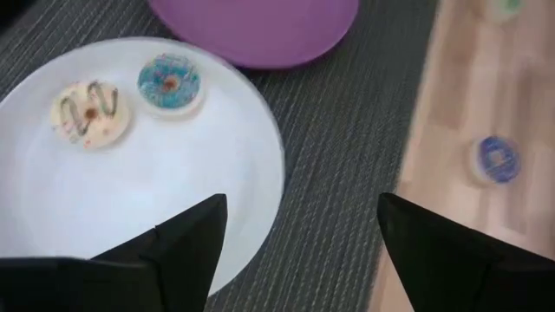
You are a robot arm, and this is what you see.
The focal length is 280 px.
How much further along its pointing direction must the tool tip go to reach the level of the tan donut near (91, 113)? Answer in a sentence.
The gripper's remaining advance to be level with the tan donut near (91, 113) is 9.8 cm.
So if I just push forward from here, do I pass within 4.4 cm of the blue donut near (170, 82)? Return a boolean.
false
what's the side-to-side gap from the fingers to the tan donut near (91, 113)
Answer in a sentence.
The side-to-side move that centers the gripper on the tan donut near (91, 113) is 14.3 cm left.
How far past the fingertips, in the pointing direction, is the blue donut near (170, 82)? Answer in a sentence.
The gripper's remaining advance to be level with the blue donut near (170, 82) is 12.3 cm.
